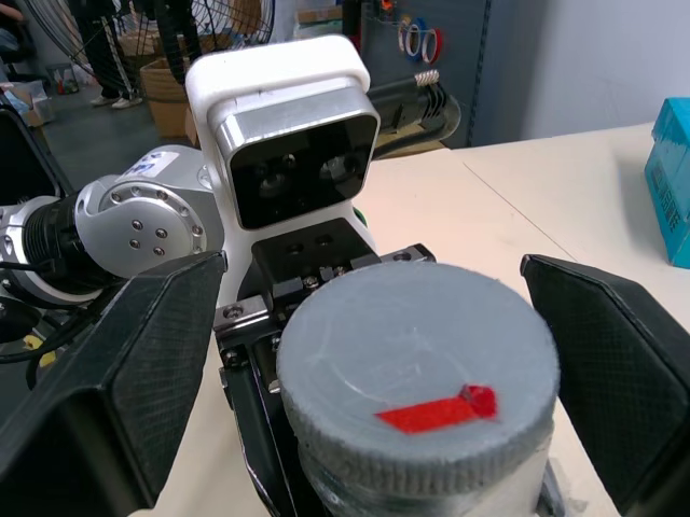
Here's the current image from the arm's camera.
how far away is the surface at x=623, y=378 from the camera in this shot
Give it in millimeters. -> 65
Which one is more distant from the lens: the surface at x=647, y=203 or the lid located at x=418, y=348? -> surface at x=647, y=203
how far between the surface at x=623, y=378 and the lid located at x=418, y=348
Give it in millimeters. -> 32
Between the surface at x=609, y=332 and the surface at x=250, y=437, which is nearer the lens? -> surface at x=609, y=332
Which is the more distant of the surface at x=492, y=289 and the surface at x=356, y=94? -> surface at x=356, y=94
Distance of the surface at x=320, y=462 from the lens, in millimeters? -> 64
